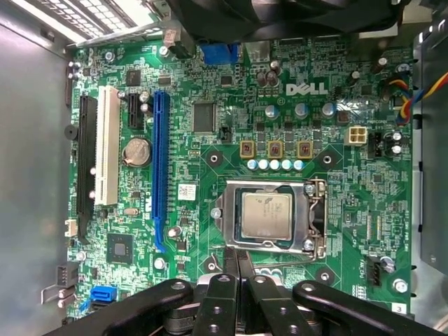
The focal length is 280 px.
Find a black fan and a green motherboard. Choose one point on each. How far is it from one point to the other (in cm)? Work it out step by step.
Black fan: pixel (227, 21), depth: about 13.1 cm
Green motherboard: pixel (274, 138), depth: about 18.7 cm
Difference in the image plane: about 5.9 cm
Depth difference = 18.7 - 13.1 = 5.6 cm
Distance = sqrt(difference in the image plane^2 + depth difference^2) = sqrt(5.9^2 + 5.6^2) = 8.1 cm
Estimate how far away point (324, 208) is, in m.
0.18
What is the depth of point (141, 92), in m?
0.21
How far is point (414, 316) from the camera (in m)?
0.16
